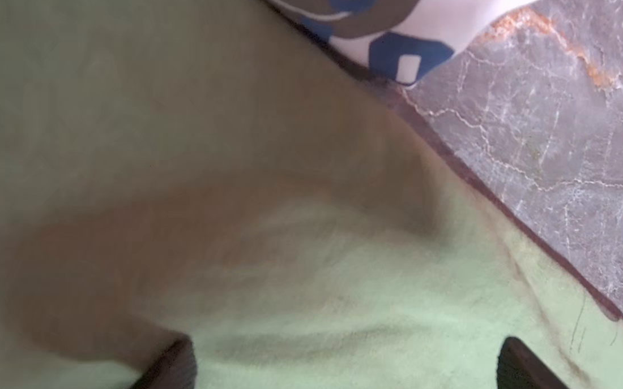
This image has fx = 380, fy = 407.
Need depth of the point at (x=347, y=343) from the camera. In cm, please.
12.5 cm
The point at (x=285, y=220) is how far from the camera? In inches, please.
4.2 in
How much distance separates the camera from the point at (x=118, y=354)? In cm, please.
9.9 cm
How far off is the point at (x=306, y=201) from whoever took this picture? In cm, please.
10.7 cm
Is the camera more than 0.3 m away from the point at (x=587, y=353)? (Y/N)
N
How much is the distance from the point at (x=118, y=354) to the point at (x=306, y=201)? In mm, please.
55 mm
